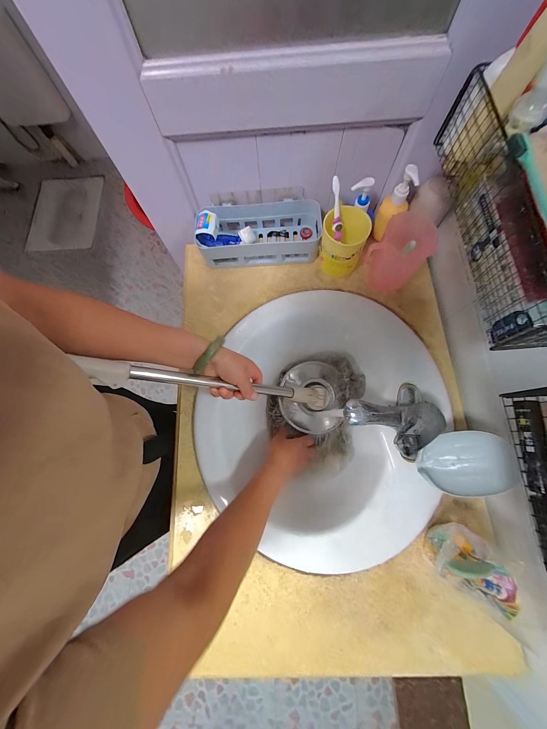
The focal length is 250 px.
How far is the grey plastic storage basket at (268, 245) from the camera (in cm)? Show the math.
Endpoints: (194, 238), (321, 230)
Real size ≈ 26.2 cm
Size in the image = √((321 - 194)² + (238 - 230)²) = 127 px
Distance from the camera = focal length · real size / size in the image = 250 · 26.2 / 127 = 51.6 cm
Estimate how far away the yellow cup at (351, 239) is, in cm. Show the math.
Endpoints: (342, 204), (342, 278)
Real size ≈ 14.2 cm
Size in the image = 278 - 204 = 74 px
Distance from the camera = focal length · real size / size in the image = 250 · 14.2 / 74 = 48.0 cm
